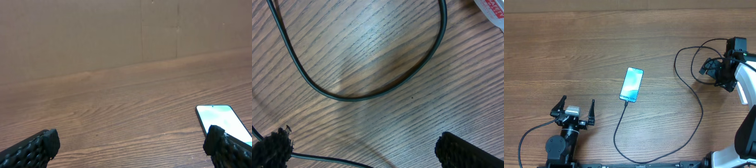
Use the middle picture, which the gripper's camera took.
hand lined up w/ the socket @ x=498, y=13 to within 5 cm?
no

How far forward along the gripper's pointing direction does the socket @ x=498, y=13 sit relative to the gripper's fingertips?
37 mm

